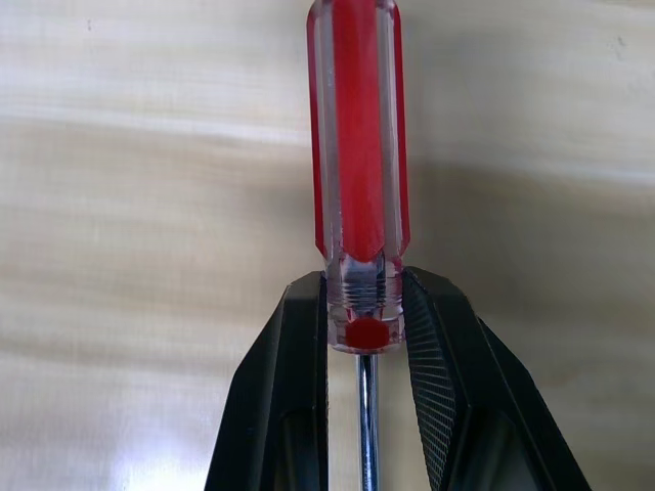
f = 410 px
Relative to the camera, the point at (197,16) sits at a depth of 13.8 cm.
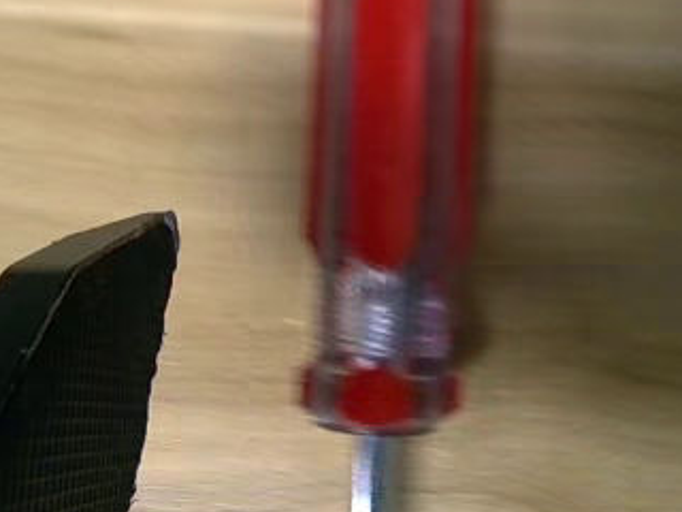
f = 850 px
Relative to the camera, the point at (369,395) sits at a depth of 13.0 cm.
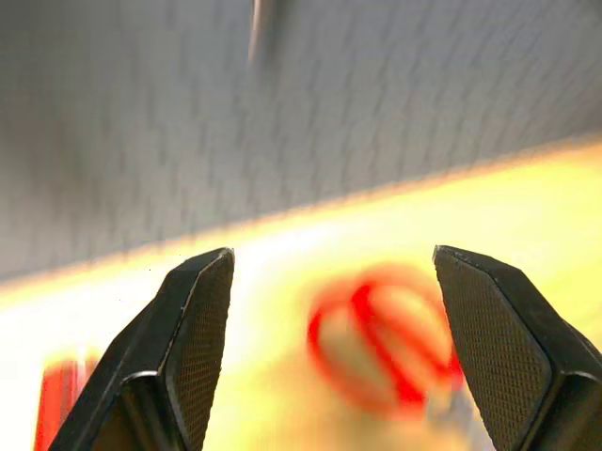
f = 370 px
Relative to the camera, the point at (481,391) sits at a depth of 7.9 cm.
